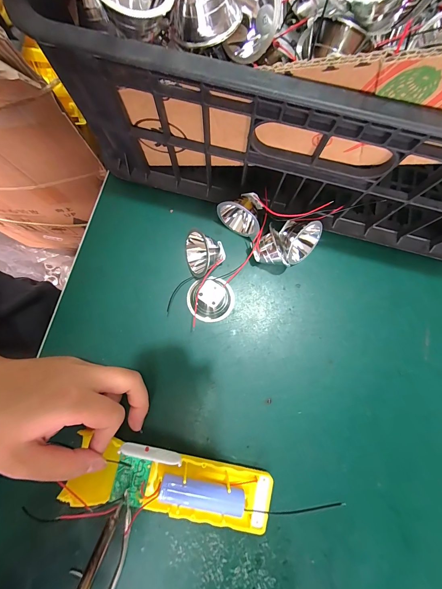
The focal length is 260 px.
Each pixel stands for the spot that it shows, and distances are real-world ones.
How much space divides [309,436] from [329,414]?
1.08 inches

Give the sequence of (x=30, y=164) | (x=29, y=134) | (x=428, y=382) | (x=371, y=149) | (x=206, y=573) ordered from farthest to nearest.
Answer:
(x=30, y=164)
(x=29, y=134)
(x=428, y=382)
(x=206, y=573)
(x=371, y=149)

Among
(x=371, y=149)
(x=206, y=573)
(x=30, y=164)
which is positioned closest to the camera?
(x=371, y=149)

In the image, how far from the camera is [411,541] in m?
0.22

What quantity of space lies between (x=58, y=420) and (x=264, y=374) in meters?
0.17

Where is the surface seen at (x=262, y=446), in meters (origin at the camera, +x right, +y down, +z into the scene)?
(0.037, 0.138, 0.239)

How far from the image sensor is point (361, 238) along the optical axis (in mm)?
260

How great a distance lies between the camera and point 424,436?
23.8 centimetres

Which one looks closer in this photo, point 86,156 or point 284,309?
point 284,309

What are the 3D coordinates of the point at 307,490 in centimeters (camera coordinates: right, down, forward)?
(7.6, 17.3, 23.2)

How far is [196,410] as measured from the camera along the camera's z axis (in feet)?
0.80

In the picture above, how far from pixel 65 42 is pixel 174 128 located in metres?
0.08

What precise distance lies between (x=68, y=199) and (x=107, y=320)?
0.43 m

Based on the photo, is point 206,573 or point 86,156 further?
point 86,156

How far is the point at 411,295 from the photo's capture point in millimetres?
261

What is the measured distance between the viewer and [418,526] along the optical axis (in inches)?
8.84

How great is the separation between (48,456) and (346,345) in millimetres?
258

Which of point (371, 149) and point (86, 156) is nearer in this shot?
point (371, 149)

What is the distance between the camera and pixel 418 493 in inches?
9.04

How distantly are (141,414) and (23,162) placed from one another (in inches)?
18.01

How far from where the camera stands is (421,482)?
0.23 metres

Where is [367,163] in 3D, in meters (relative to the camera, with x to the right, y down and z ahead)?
(0.105, -0.095, 0.188)

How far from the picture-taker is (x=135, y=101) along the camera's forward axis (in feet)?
0.61
